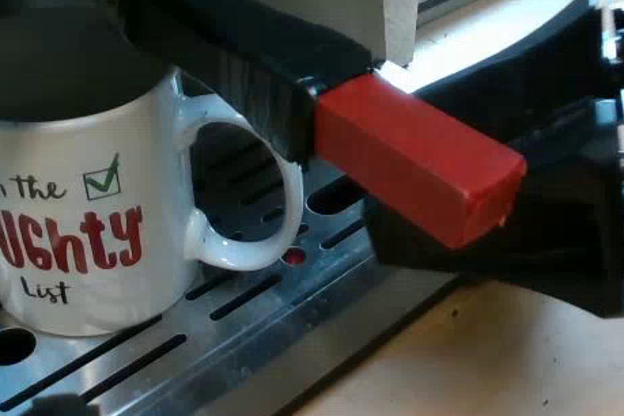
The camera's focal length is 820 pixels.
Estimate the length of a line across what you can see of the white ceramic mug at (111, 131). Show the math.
Real span ≈ 11.4 cm
Edge pixels: (67, 8), (172, 302)
Apparent span = sqrt((172 - 67)^2 + (302 - 8)^2) = 312 px
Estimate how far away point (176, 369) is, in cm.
30.4
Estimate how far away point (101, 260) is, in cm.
28.8
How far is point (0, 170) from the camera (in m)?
0.26
